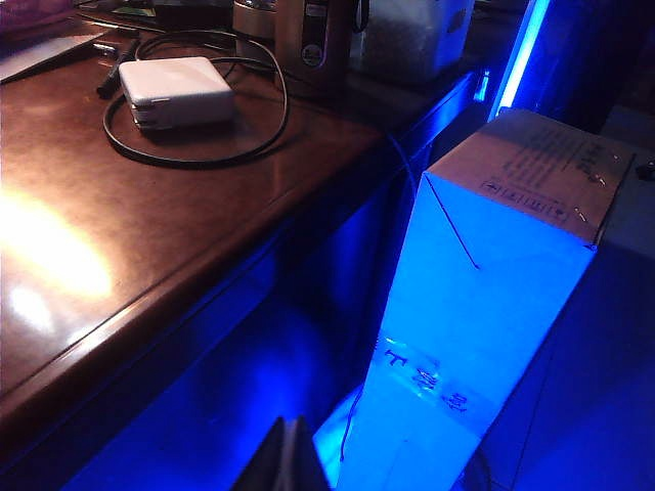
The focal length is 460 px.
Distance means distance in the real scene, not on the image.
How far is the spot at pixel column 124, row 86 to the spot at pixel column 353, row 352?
739 mm.
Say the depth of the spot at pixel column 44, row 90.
419 mm.
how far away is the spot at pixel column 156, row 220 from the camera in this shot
291 mm.
